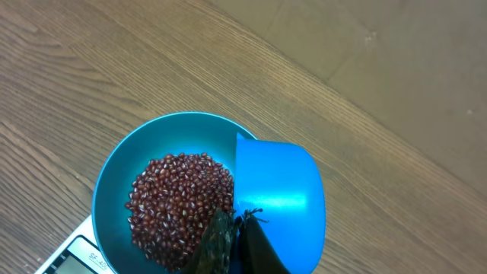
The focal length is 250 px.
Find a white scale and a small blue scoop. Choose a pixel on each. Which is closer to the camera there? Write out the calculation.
White scale: at (77, 258), depth ≈ 24.5 cm
Small blue scoop: at (278, 180), depth ≈ 12.1 cm
Compare the depths: 12.1 < 24.5
Answer: small blue scoop
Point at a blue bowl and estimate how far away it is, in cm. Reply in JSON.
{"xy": [188, 132], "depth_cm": 27.5}
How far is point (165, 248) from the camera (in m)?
0.24
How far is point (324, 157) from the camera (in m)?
0.40
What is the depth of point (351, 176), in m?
0.40
